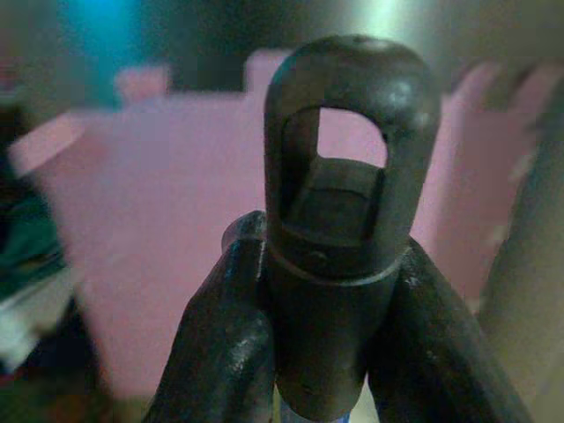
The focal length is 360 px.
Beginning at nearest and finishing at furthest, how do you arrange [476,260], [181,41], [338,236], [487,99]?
1. [338,236]
2. [181,41]
3. [487,99]
4. [476,260]

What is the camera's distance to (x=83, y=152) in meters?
0.31

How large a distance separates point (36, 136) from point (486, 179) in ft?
1.50

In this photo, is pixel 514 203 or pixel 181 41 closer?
pixel 181 41

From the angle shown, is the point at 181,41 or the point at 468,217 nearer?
the point at 181,41

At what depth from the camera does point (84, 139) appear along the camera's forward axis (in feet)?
1.02

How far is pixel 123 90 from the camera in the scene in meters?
0.30

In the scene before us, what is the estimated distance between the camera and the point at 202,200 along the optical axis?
35.2 centimetres

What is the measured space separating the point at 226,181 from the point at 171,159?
0.06m

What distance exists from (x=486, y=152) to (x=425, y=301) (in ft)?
1.30

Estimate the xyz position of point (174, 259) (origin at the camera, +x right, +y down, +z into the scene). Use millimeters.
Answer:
(-112, 57, 374)

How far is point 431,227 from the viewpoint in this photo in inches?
16.60

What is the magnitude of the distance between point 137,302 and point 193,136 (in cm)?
19.6

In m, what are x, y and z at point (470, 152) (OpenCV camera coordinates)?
(0.206, -0.059, 0.390)

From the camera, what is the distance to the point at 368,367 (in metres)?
0.07

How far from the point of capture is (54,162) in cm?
31.1

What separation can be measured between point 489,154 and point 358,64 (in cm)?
41.3

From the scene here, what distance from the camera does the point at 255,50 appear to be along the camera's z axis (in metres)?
0.31

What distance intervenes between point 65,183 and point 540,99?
1.596 feet

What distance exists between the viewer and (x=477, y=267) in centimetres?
46.5

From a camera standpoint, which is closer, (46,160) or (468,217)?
(46,160)

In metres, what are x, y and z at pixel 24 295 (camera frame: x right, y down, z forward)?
(-0.439, 0.154, 0.606)

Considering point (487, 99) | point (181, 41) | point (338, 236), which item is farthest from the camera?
point (487, 99)
